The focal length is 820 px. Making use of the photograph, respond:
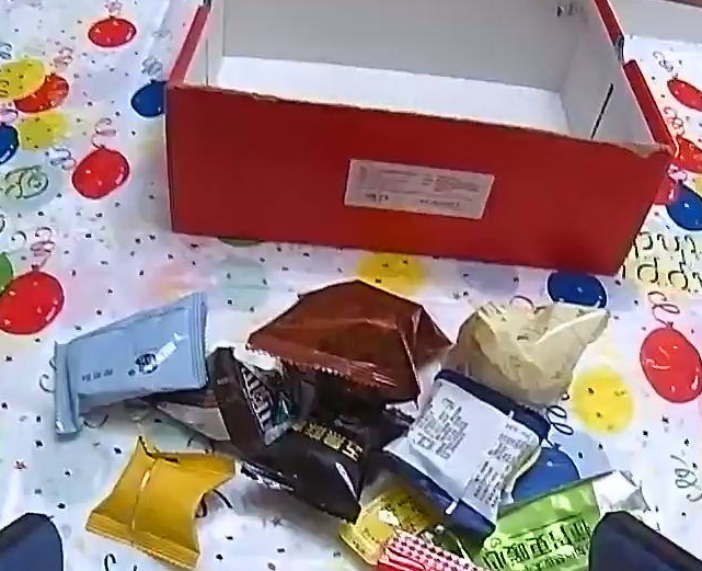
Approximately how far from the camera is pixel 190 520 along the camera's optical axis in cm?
34.7

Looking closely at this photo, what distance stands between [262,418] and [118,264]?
14.6cm

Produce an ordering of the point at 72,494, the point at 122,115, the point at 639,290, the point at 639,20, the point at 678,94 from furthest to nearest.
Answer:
1. the point at 639,20
2. the point at 678,94
3. the point at 122,115
4. the point at 639,290
5. the point at 72,494

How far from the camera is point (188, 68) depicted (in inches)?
17.37

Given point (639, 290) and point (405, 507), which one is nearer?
point (405, 507)

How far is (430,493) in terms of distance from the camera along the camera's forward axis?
0.361 metres

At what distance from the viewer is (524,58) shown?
625 mm

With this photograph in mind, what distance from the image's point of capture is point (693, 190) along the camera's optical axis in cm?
58.4

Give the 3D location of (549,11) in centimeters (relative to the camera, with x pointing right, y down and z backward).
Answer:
(15.3, -21.1, -59.5)

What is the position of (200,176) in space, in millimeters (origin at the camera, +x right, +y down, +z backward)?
(-85, -62, -458)

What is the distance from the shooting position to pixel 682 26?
77.0cm

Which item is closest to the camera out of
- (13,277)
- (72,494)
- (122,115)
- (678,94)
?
(72,494)

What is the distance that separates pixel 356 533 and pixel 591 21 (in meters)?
0.412

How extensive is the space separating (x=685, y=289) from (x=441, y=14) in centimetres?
27.3

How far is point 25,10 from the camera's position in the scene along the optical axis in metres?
0.660

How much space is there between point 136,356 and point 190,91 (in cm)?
13.9

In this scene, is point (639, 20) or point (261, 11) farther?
point (639, 20)

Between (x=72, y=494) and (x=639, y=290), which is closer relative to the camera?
(x=72, y=494)

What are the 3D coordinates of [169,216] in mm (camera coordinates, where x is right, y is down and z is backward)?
(-109, -42, -484)

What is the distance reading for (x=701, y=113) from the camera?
65.9 centimetres

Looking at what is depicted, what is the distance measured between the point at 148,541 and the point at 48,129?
327mm

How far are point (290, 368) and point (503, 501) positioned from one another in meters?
0.119

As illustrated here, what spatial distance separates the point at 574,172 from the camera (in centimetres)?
44.3
